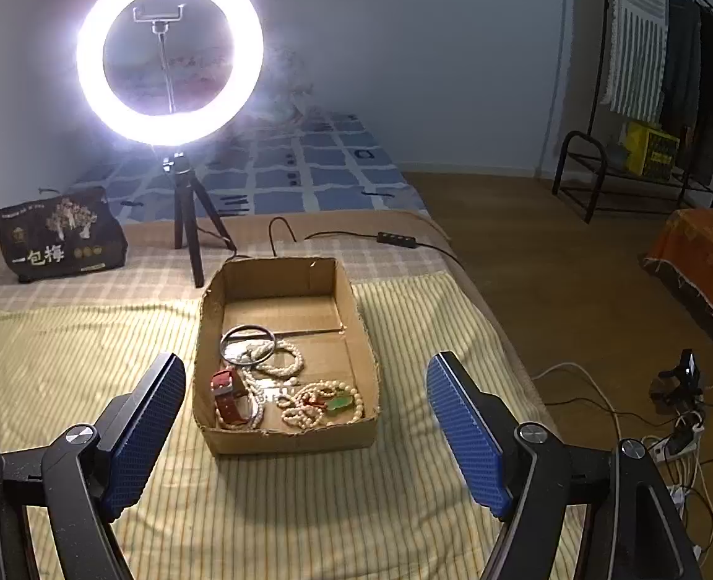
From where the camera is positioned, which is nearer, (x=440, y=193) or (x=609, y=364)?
(x=609, y=364)

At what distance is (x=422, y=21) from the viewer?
4.740 feet

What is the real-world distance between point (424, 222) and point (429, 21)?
4.319 feet

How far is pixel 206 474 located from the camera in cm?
32.0

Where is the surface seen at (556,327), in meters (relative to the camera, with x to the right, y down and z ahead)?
(0.605, 0.122, 1.032)

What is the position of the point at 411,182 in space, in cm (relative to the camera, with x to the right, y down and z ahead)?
(27.6, -51.9, 180.7)

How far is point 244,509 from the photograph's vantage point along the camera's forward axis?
29.9cm

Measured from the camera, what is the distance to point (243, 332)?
1.538ft

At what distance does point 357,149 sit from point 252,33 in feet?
2.688

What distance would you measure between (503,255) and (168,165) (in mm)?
1177

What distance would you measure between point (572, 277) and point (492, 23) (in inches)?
50.07

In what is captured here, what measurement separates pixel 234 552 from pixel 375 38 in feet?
6.048

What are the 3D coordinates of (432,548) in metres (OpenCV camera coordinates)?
(0.076, 0.233, 0.283)

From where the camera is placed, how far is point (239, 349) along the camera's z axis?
1.464 feet

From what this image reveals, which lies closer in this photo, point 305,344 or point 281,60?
point 305,344

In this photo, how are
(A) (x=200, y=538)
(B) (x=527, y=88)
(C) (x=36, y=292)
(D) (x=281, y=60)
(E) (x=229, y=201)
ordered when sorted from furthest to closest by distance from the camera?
(B) (x=527, y=88), (D) (x=281, y=60), (E) (x=229, y=201), (C) (x=36, y=292), (A) (x=200, y=538)

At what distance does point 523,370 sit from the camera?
47.7cm

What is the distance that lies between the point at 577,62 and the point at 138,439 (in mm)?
2401

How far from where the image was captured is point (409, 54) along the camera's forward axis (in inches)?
60.74

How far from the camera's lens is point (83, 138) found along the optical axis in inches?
37.35

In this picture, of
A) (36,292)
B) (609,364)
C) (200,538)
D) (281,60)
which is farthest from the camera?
(281,60)

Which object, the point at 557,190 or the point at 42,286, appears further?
the point at 557,190

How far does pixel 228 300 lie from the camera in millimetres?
513
